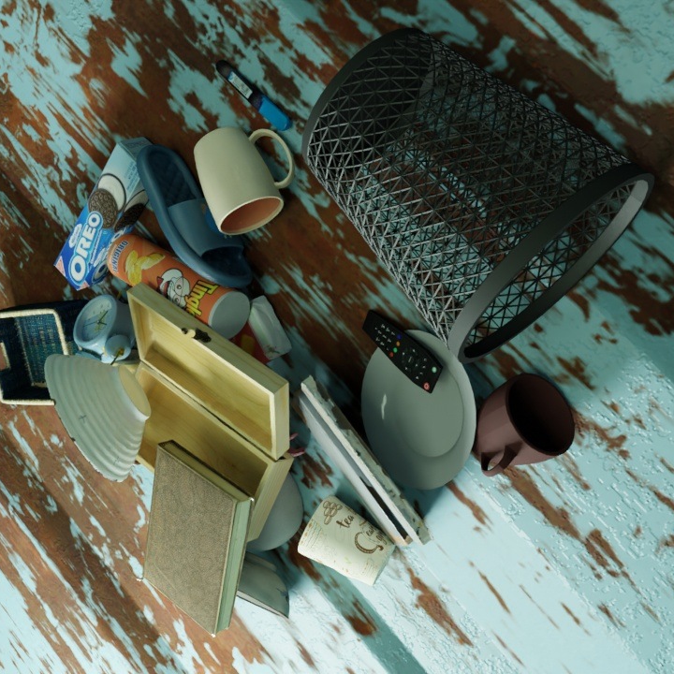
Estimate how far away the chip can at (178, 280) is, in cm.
107.7
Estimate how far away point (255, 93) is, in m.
0.977
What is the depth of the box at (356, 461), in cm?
96.8
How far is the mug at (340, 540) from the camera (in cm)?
105.7
